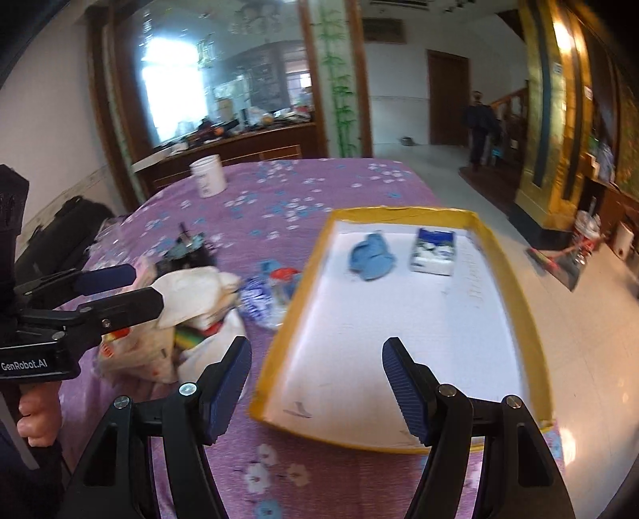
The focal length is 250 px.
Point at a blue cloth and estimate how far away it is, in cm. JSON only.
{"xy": [373, 260], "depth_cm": 28.4}
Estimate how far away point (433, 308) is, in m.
0.246
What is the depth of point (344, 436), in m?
0.164
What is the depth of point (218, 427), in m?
0.068
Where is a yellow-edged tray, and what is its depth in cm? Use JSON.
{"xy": [519, 315], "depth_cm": 18.1}
